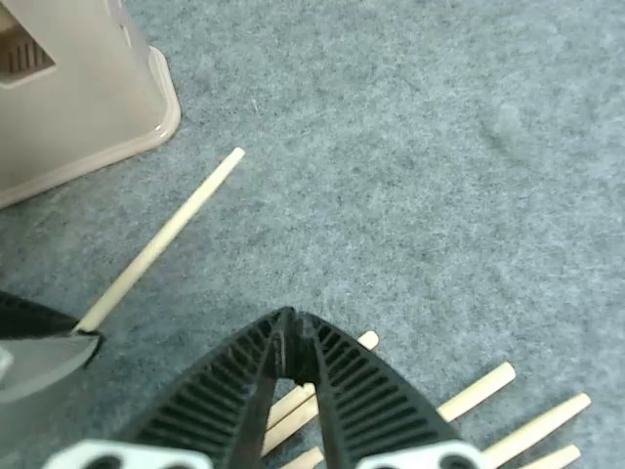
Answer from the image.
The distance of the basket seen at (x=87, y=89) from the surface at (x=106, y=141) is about 31 millimetres.
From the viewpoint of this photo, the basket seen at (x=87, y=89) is 181 millimetres away.
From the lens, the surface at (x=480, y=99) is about 205 millimetres away.
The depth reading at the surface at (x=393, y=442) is 77 millimetres.
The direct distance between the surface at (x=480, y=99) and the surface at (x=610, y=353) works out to 119 millimetres.
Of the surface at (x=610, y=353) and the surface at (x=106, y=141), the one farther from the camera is the surface at (x=106, y=141).
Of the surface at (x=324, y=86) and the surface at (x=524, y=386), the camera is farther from the surface at (x=324, y=86).
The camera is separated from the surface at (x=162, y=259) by 189 millimetres.
